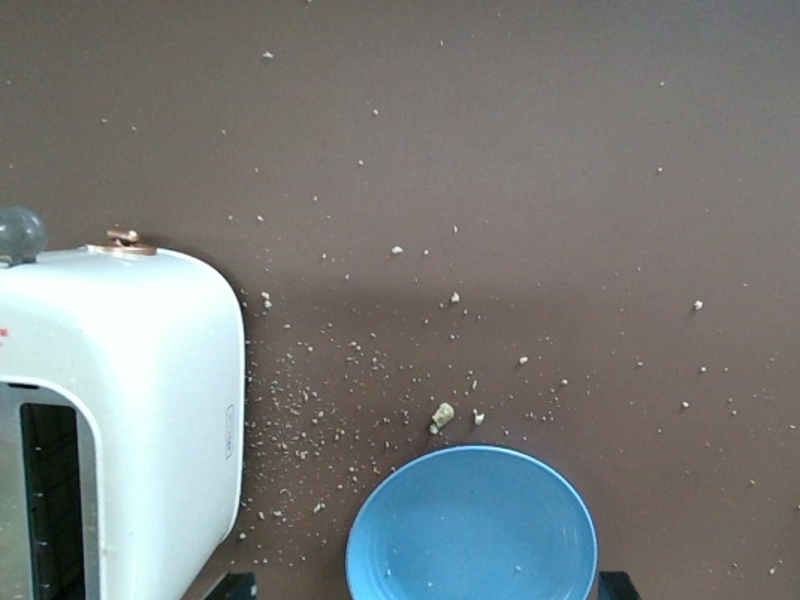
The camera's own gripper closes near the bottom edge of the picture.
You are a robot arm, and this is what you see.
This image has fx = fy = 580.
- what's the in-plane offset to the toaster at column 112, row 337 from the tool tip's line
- 5.9 inches left, 2.6 inches up
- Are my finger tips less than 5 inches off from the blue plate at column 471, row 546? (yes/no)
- no
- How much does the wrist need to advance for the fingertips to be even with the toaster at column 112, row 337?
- 4.1 inches
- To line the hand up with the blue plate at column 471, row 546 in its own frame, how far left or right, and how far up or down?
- 0.6 inches right, 4.4 inches down
